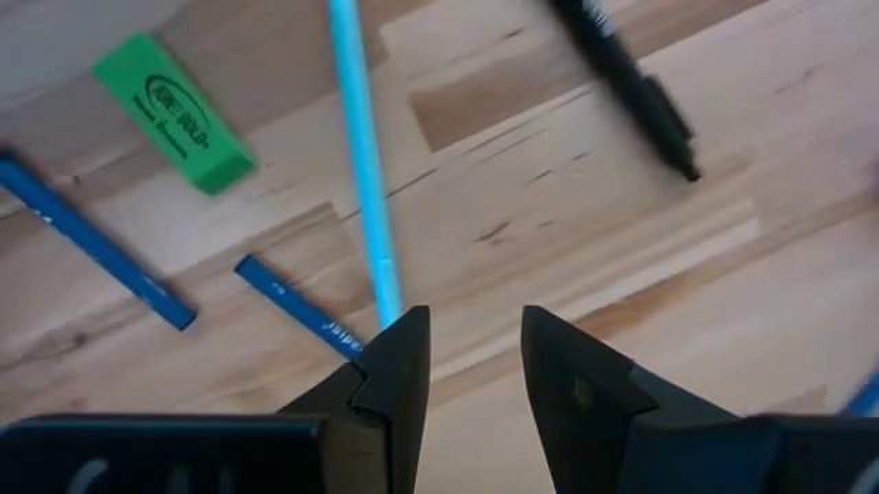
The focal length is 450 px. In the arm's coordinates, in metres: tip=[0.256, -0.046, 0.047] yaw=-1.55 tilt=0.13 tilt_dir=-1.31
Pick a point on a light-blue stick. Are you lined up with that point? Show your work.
Light-blue stick: pixel (382, 240)
Spot straight below the gripper: (448, 249)
Gap right in the picture ~ -0.025 m
Gap up in the picture ~ 0.006 m
Picture right, in the arm's axes = (cos(yaw), sin(yaw)) = (cos(-1.55), sin(-1.55)) = (0.021, -1.000)
Picture up, in the arm's axes = (-sin(yaw), cos(yaw)) = (1.000, 0.021)
Move = gap right * picture right + gap up * picture up = -0.025 * (0.021, -1.000) + 0.006 * (1.000, 0.021) = (0.005, 0.025) m
Target = tip + move = (0.256, -0.046) + (0.005, 0.025) = (0.261, -0.021) m
Length of the move = sqrt(0.005**2 + 0.025**2) = 0.025 m
Lined up (within 0.02 m)? 0.025 >= 0.02, so no
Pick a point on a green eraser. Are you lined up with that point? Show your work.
Green eraser: pixel (139, 70)
Spot straight below the gripper: (448, 249)
Gap right in the picture ~ -0.095 m
Gap up in the picture ~ 0.063 m
Picture right, in the arm's axes = (cos(yaw), sin(yaw)) = (cos(-1.55), sin(-1.55)) = (0.021, -1.000)
Picture up, in the arm's axes = (-sin(yaw), cos(yaw)) = (1.000, 0.021)
Move = gap right * picture right + gap up * picture up = -0.095 * (0.021, -1.000) + 0.063 * (1.000, 0.021) = (0.061, 0.096) m
Target = tip + move = (0.256, -0.046) + (0.061, 0.096) = (0.317, 0.050) m
Length of the move = sqrt(0.061**2 + 0.096**2) = 0.114 m
Lined up (within 0.02 m)? 0.114 >= 0.02, so no
